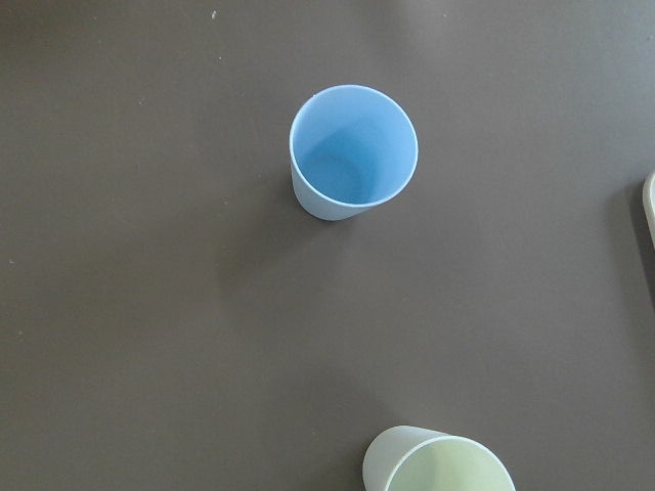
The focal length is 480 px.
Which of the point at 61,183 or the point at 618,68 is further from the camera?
the point at 618,68

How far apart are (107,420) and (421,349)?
0.705 feet

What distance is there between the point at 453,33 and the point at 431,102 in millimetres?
68

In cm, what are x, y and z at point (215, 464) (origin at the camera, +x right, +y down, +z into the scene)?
(-7.3, 14.1, 30.9)

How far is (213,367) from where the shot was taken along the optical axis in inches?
12.57

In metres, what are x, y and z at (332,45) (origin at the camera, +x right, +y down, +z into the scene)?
(0.003, -0.160, 0.376)

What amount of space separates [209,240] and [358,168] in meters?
0.122

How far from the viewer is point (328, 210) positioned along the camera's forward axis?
0.301 m

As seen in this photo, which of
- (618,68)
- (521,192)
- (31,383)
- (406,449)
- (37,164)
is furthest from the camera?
(618,68)

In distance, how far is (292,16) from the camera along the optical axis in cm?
37.4

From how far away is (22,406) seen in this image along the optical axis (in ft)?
0.972

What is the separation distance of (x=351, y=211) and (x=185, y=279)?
125 millimetres

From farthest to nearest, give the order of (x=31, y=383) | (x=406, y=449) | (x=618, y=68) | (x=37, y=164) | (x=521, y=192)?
(x=618, y=68) → (x=521, y=192) → (x=37, y=164) → (x=31, y=383) → (x=406, y=449)

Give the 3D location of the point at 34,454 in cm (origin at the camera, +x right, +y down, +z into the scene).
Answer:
(-18.1, 12.8, 29.2)

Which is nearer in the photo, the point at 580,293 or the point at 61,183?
the point at 61,183

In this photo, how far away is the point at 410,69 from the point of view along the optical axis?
38.4 centimetres

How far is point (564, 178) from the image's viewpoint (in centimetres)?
38.9

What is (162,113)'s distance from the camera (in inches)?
13.52

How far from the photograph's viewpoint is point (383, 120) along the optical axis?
0.302 meters

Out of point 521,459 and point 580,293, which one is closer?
point 521,459

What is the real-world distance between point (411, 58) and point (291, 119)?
114mm

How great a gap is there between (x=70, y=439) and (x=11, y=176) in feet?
0.581

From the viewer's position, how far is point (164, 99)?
0.345m
